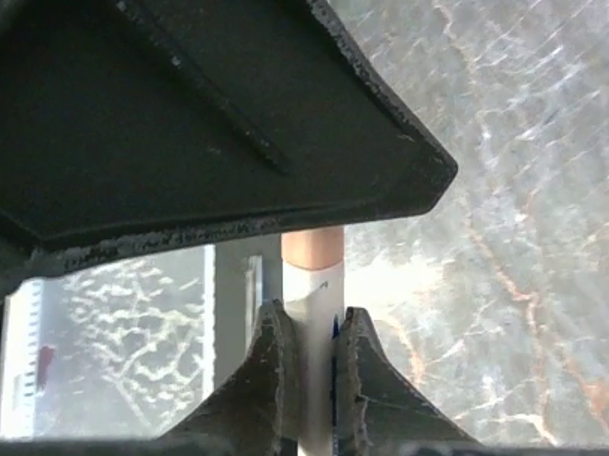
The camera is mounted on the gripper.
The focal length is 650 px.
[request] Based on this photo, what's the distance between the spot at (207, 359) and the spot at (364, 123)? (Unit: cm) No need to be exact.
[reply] Looks like 34 cm.
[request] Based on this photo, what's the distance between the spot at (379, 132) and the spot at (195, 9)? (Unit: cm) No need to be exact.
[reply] Looks like 4 cm.
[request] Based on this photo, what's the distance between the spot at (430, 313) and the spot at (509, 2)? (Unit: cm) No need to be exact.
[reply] Looks like 14 cm.
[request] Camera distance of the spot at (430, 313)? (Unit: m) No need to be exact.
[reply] Close to 0.30 m.
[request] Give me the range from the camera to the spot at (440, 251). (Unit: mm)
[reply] Roughly 296 mm from the viewpoint.
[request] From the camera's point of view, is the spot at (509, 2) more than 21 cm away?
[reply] Yes
